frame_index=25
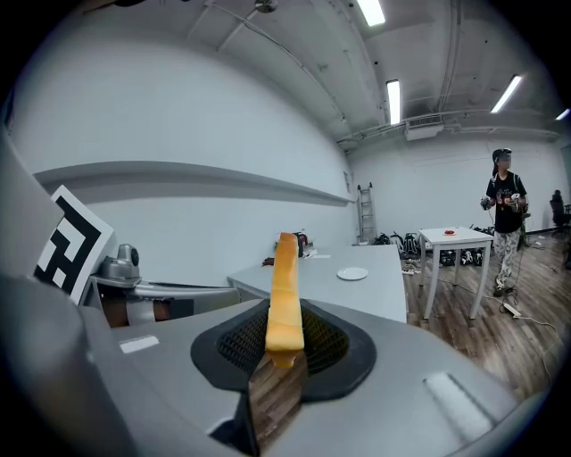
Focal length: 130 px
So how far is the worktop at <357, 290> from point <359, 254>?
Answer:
0.533 meters.
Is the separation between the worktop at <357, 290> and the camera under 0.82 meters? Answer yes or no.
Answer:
Yes.
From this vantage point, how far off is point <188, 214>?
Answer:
0.727 meters.
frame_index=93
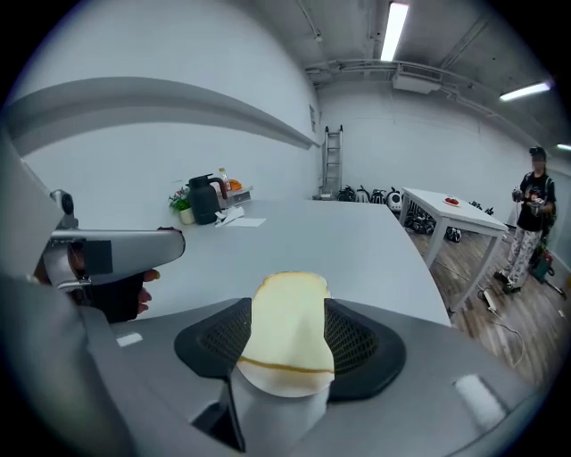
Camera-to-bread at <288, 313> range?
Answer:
0.171 meters.
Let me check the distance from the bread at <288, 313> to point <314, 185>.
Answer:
2.763 meters.
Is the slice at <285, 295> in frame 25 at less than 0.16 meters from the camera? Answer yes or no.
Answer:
Yes.
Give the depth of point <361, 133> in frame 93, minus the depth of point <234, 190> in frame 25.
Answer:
1.252 meters.
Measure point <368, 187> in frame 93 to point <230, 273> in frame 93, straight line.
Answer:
3.149 meters.
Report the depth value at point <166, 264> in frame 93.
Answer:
0.307 meters.
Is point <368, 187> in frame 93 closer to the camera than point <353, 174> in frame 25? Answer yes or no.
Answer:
Yes.
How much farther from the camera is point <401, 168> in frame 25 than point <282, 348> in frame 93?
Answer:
2.400 meters.
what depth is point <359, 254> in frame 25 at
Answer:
0.928 meters.
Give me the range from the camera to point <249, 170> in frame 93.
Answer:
1.055 meters.
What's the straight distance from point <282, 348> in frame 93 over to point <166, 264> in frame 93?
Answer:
0.386 meters.
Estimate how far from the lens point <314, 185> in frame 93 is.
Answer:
2.665 meters.
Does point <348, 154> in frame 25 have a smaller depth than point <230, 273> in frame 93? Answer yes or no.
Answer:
No.
